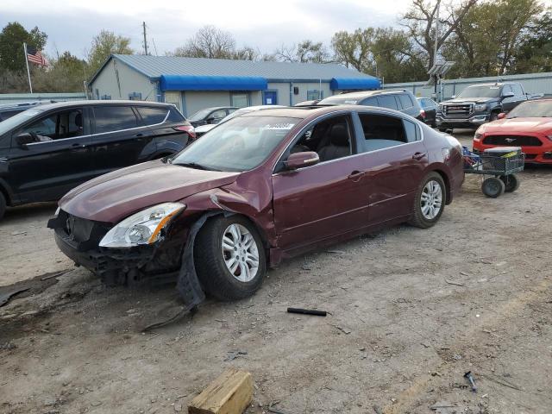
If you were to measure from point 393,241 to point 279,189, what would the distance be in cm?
195

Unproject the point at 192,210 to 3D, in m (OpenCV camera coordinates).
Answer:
(-0.68, 0.02, 3.76)

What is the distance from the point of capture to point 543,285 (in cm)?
413

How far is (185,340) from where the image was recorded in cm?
341

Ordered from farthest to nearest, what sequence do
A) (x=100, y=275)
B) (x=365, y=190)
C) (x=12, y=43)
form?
(x=12, y=43)
(x=365, y=190)
(x=100, y=275)

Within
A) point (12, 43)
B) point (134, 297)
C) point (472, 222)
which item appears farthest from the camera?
point (12, 43)

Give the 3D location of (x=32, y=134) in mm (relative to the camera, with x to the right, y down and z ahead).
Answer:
(-3891, -1150, 7297)

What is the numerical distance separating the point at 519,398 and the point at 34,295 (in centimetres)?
410

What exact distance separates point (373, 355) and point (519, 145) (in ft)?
26.9

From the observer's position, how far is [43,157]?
24.0 ft

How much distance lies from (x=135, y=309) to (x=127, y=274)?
525mm

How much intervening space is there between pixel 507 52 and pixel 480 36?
320 centimetres

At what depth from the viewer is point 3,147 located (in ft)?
23.3

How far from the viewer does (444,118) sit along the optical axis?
17.8 m

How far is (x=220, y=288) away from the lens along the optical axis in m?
3.76

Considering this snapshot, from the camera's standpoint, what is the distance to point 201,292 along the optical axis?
3.58 meters

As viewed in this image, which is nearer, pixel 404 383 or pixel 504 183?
pixel 404 383

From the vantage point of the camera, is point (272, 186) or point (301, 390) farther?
point (272, 186)

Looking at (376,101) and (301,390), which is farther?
(376,101)

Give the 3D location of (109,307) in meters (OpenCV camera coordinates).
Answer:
(-1.47, 0.88, 4.02)

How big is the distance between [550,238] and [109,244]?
16.3 ft

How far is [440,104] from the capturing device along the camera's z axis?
1850 cm

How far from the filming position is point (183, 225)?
12.2ft
